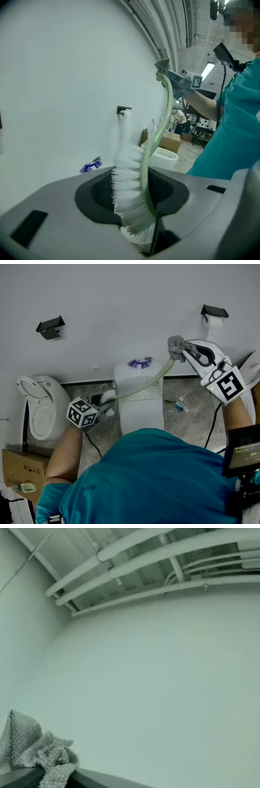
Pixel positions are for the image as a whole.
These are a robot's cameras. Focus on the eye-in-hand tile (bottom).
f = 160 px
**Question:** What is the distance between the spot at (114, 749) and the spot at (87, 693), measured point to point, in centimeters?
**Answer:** 41.9 centimeters

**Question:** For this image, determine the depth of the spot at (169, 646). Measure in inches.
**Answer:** 37.9 inches

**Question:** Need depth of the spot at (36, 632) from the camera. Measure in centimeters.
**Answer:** 165.9 centimeters

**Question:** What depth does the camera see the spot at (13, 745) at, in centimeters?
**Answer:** 7.7 centimeters

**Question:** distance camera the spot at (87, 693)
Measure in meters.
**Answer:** 0.938 meters

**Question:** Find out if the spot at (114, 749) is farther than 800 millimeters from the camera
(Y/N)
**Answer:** N

